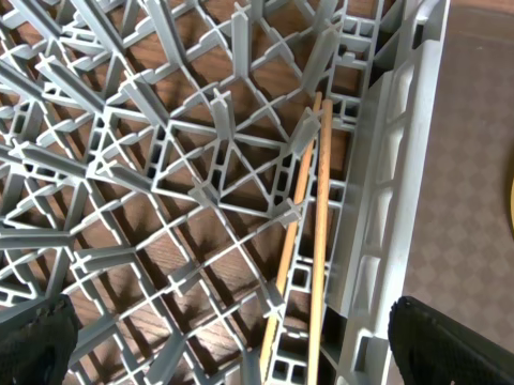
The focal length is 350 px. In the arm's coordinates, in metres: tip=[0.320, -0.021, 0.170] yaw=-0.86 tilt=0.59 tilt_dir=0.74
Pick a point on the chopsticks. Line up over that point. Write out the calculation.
Chopsticks: at (320, 214)
Spot straight below the gripper: (231, 268)
Gap right in the picture ~ 0.063 m
Gap up in the picture ~ 0.041 m
Picture right, in the arm's axes = (cos(yaw), sin(yaw)) = (cos(-0.86), sin(-0.86)) = (0.652, -0.758)
Picture up, in the arm's axes = (-sin(yaw), cos(yaw)) = (0.758, 0.652)
Move = gap right * picture right + gap up * picture up = 0.063 * (0.652, -0.758) + 0.041 * (0.758, 0.652) = (0.072, -0.021) m
Target = tip + move = (0.320, -0.021) + (0.072, -0.021) = (0.392, -0.042) m
Distance to move = sqrt(0.072**2 + (-0.021)**2) = 0.075 m
Lined up already (within 0.02 m)? 0.075 >= 0.02, so no
